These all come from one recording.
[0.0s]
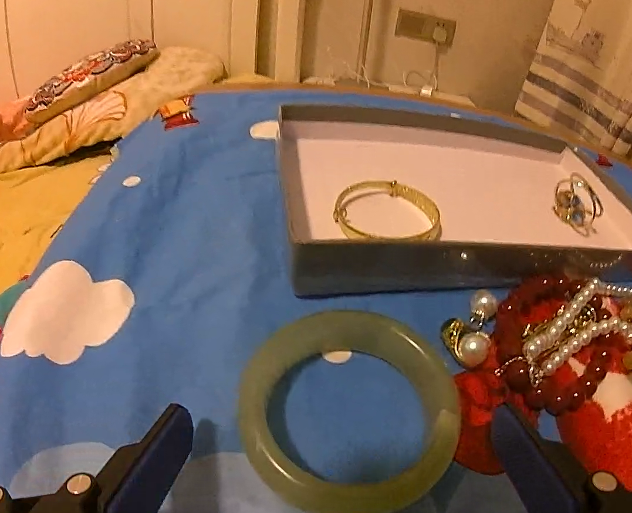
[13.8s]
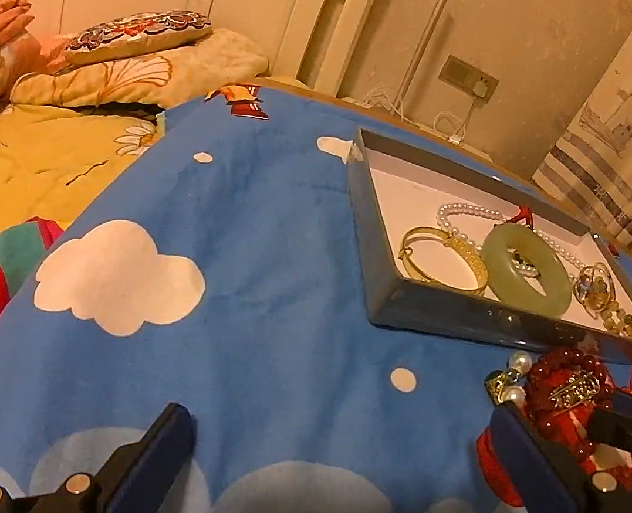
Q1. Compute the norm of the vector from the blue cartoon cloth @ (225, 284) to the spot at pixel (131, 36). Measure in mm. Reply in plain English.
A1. The estimated distance from the spot at pixel (131, 36) to the blue cartoon cloth @ (225, 284) is 766 mm.

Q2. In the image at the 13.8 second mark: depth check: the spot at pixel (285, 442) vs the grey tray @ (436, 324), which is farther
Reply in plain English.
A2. Between the spot at pixel (285, 442) and the grey tray @ (436, 324), the one lying at greater depth is the grey tray @ (436, 324).

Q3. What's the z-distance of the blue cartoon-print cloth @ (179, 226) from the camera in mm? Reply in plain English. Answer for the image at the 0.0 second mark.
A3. The estimated depth of the blue cartoon-print cloth @ (179, 226) from the camera is 197 mm.

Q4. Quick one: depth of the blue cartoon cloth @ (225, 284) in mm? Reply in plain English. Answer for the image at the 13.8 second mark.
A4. Looking through the camera, the blue cartoon cloth @ (225, 284) is about 160 mm away.

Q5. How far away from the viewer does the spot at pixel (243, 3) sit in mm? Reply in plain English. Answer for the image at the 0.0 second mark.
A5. From the lens, the spot at pixel (243, 3) is about 824 mm away.

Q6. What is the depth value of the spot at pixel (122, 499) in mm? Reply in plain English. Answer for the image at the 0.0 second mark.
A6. The z-distance from the camera to the spot at pixel (122, 499) is 61 mm.

